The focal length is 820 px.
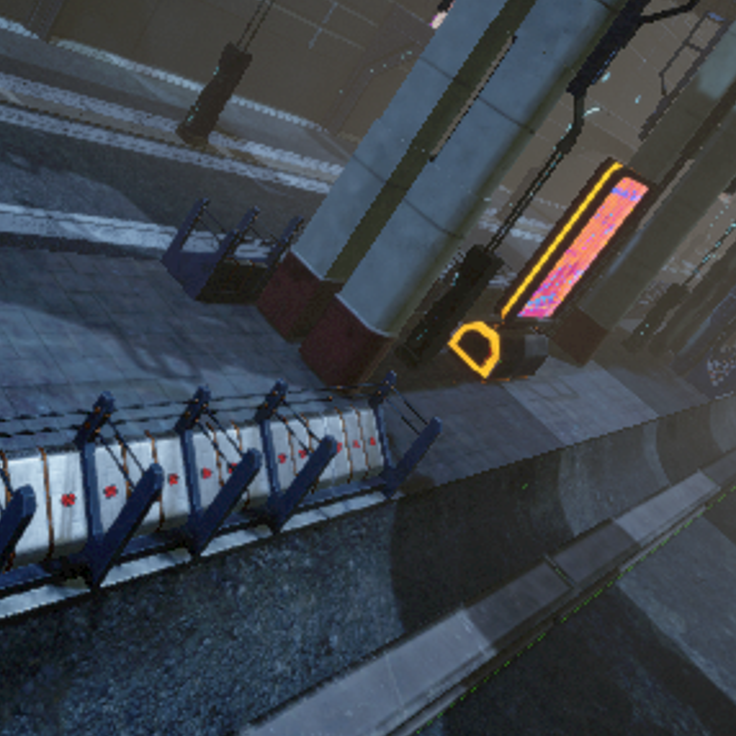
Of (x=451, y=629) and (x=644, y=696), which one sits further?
(x=644, y=696)

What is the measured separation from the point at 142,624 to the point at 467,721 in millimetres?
4568

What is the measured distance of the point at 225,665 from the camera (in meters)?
8.67

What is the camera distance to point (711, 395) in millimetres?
27334

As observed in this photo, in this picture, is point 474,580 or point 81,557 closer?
point 81,557

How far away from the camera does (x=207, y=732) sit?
27.0 ft

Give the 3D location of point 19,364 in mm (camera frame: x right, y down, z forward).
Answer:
(-3785, -78, 8778)

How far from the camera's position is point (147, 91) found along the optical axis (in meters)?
19.6

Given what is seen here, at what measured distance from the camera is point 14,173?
12.0m

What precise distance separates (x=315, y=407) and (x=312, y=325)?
177 centimetres

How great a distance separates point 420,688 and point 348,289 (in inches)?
208

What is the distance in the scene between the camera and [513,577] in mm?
12324

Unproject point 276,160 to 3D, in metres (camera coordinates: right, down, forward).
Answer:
(-2.45, -5.55, 21.08)

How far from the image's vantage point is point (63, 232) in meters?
11.5

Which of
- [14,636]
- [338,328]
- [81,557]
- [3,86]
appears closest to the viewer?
[14,636]

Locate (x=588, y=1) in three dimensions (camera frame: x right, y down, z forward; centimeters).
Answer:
(280, -468, 1002)

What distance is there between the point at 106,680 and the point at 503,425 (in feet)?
30.8

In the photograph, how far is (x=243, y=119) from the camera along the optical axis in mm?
22685

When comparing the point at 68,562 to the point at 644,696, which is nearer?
the point at 68,562

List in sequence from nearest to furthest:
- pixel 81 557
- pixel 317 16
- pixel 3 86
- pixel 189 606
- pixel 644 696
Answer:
pixel 81 557 → pixel 189 606 → pixel 644 696 → pixel 3 86 → pixel 317 16

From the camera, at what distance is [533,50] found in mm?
10498

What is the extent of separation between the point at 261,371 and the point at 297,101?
695 inches

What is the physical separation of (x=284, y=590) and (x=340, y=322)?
411 centimetres
